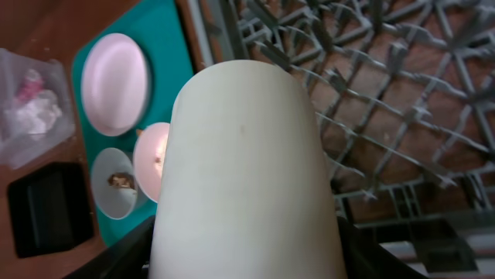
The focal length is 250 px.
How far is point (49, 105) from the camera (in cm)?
54.2
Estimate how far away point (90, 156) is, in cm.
51.1
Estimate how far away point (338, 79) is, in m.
0.287
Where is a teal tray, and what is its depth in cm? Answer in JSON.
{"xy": [148, 23], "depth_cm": 43.9}
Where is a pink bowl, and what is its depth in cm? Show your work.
Position in the image: (151, 139)
Edge pixels: (143, 192), (153, 124)
Span in the image = sqrt((153 - 143)^2 + (192 - 124)^2) = 69 px
Physical span: about 10.6 cm
Distance = focal length * physical span / span in the image = 250 * 10.6 / 69 = 38.4 cm
